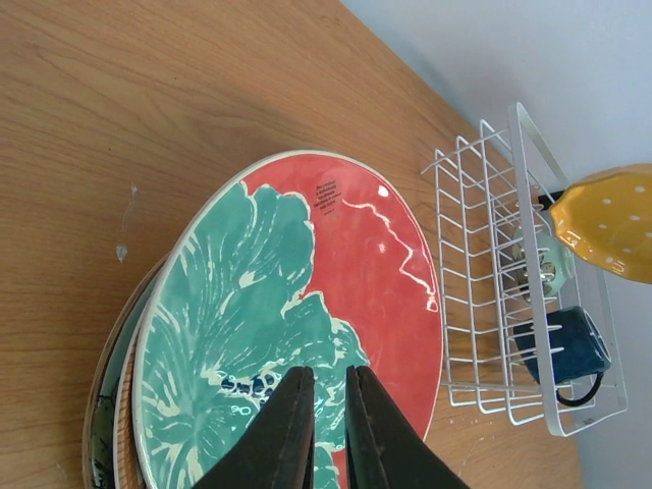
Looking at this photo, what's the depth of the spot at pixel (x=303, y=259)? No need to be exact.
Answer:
222 mm
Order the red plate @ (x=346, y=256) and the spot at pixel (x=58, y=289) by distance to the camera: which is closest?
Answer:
the spot at pixel (x=58, y=289)
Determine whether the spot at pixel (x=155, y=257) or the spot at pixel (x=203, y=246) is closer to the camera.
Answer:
the spot at pixel (x=203, y=246)
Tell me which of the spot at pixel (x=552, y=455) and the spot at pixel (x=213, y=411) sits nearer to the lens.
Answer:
the spot at pixel (x=213, y=411)
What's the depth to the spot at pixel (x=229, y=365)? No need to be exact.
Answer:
186 mm
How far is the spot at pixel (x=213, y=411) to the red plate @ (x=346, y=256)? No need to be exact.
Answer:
116 mm
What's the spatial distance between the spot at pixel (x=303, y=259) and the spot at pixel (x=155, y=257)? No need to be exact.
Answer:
78 mm
